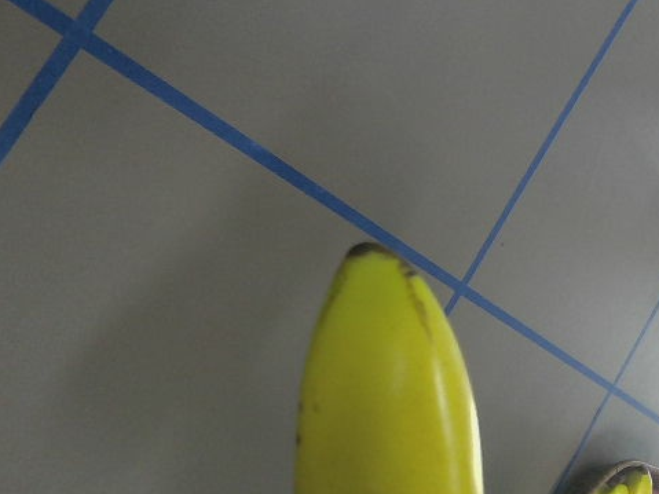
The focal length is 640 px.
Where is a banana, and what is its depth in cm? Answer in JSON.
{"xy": [388, 425], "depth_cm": 11.5}
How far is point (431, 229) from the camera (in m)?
0.545
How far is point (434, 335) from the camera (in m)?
0.125
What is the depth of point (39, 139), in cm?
33.5
